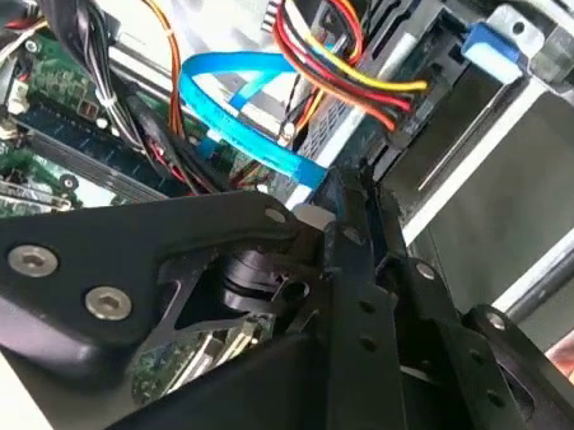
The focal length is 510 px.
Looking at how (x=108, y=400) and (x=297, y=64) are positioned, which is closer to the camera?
(x=108, y=400)

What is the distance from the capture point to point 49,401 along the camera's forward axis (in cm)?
6.4

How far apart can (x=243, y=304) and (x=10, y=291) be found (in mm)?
50

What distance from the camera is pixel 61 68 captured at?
0.974ft

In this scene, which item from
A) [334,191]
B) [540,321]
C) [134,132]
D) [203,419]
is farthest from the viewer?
[134,132]

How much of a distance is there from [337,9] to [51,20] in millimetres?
109

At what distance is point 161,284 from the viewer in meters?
0.087

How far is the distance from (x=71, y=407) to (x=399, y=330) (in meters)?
0.070

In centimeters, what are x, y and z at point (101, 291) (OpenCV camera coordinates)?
(-2.6, 1.1, 7.2)

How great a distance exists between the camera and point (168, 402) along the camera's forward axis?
6.5cm

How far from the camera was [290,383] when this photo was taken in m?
0.076

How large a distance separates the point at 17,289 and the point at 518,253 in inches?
7.80

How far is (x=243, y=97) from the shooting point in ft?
0.848

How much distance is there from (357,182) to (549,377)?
7.1 centimetres

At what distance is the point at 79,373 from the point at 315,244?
0.062m

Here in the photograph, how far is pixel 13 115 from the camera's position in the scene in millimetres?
288

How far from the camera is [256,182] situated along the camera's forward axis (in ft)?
0.880

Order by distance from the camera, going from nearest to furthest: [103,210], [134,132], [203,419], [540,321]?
[203,419] < [103,210] < [540,321] < [134,132]

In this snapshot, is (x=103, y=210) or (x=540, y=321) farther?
(x=540, y=321)

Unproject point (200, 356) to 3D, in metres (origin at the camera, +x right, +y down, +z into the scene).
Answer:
(-0.053, 0.087, 0.310)

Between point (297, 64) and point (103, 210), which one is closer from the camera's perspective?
point (103, 210)

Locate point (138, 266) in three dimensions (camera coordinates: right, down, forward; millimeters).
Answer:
(-23, 8, 80)

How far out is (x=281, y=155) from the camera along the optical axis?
0.167 meters
